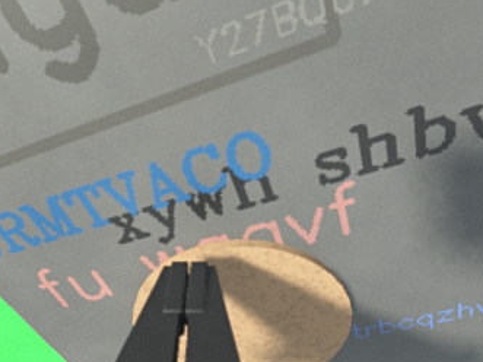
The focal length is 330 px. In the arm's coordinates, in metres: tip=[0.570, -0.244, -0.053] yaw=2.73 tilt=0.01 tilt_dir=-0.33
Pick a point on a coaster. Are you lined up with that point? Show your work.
Coaster: pixel (272, 307)
Going straight down, the gripper lands at: (193, 243)
Error right in the image: about 0.032 m
Error up in the image: about -0.030 m
Image right, in the arm's axes = (cos(yaw), sin(yaw)) = (cos(2.73), sin(2.73)) = (-0.916, 0.400)
Image up, in the arm's axes = (-sin(yaw), cos(yaw)) = (-0.400, -0.916)
Move = error right * image right + error up * image up = 0.032 * (-0.916, 0.400) + (-0.030) * (-0.400, -0.916) = (-0.017, 0.040) m
Target = tip + move = (0.570, -0.244) + (-0.017, 0.040) = (0.553, -0.204) m
Length of the move = sqrt((-0.017)^2 + 0.040^2) = 0.043 m
Lined up (within 0.02 m)? 0.043 >= 0.02, so no
